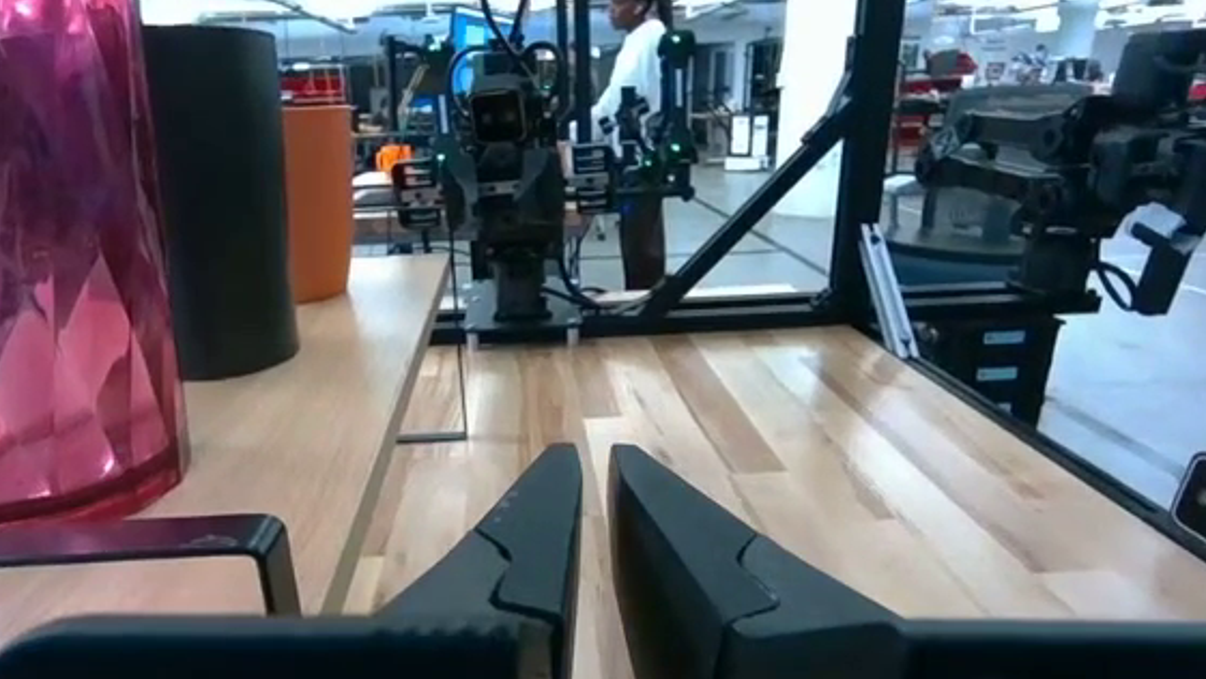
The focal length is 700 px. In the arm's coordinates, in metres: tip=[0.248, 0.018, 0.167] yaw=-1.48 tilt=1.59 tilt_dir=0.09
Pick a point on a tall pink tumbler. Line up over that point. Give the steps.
Tall pink tumbler: pixel (9, 224)
Spot straight below the gripper: below the picture
Gap right in the picture ~ -0.126 m
Gap up in the picture ~ 0.056 m
Picture right, in the arm's axes = (cos(yaw), sin(yaw)) = (cos(-1.48), sin(-1.48)) = (0.091, -0.996)
Picture up, in the arm's axes = (-sin(yaw), cos(yaw)) = (0.996, 0.091)
Move = gap right * picture right + gap up * picture up = -0.126 * (0.091, -0.996) + 0.056 * (0.996, 0.091) = (0.044, 0.131) m
Target = tip + move = (0.248, 0.018) + (0.044, 0.131) = (0.292, 0.149) m
Distance to move = sqrt(0.044**2 + 0.131**2) = 0.138 m
Already lined up (within 0.02 m)? 0.138 >= 0.02, so no
